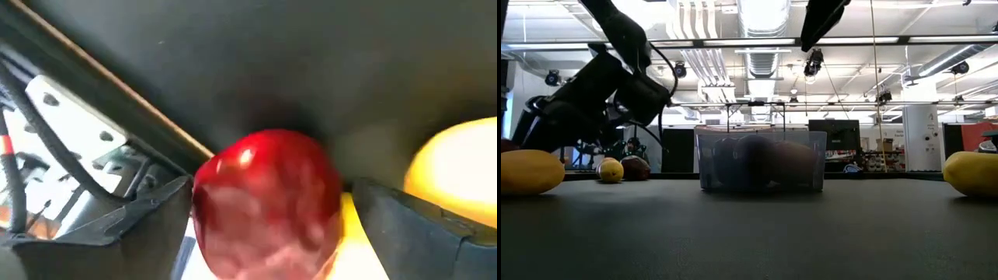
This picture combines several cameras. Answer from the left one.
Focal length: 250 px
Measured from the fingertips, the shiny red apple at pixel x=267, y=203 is 0.7 in away.
